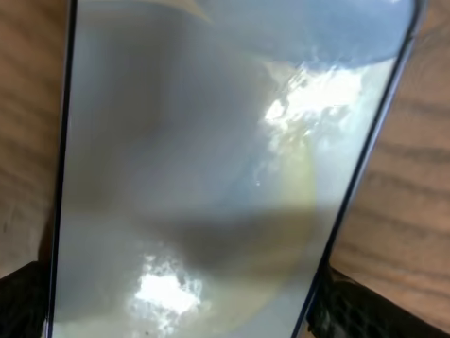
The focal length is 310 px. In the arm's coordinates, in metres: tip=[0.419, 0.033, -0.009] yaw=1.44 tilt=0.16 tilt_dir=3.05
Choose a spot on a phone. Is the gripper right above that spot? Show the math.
Phone: pixel (201, 170)
Spot straight below the gripper: (180, 279)
Gap right in the picture ≈ 0.005 m
Gap up in the picture ≈ 0.035 m
Picture right, in the arm's axes = (cos(yaw), sin(yaw)) = (cos(1.44), sin(1.44)) = (0.130, 0.991)
Picture up, in the arm's axes = (-sin(yaw), cos(yaw)) = (-0.991, 0.130)
Move = gap right × picture right + gap up × picture up = 0.005 × (0.130, 0.991) + 0.035 × (-0.991, 0.130) = (-0.034, 0.010) m
Target = tip + move = (0.419, 0.033) + (-0.034, 0.010) = (0.385, 0.043) m
Length of the move = √((-0.034)² + 0.010²) = 0.035 m
Lined up (within 0.02 m)? 0.035 ≥ 0.02, so no
